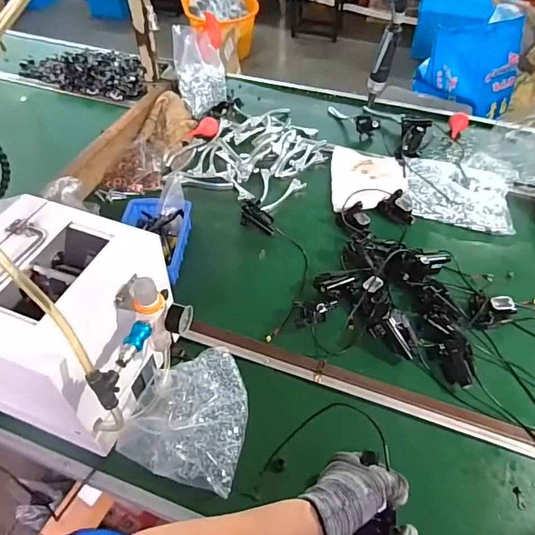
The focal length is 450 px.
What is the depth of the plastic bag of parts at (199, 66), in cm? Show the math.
Opposite edges: (180, 25), (199, 119)
True size parallel to the image plane: about 26.3 cm
Apparent size = sqrt((199 - 180)^2 + (119 - 25)^2) = 96 px
Depth = focal length * true size / apparent size = 450 * 26.3 / 96 = 123.3 cm
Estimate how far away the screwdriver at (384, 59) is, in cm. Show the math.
Opposite edges: (394, 24), (369, 106)
True size parallel to the image plane: about 19.5 cm
Apparent size = sqrt((394 - 369)^2 + (106 - 24)^2) = 86 px
Depth = focal length * true size / apparent size = 450 * 19.5 / 86 = 102.0 cm
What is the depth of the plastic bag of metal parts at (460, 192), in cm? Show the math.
Opposite edges: (407, 160), (515, 233)
True size parallel to the image plane: about 30.2 cm
Apparent size = sqrt((515 - 407)^2 + (233 - 160)^2) = 130 px
Depth = focal length * true size / apparent size = 450 * 30.2 / 130 = 104.5 cm
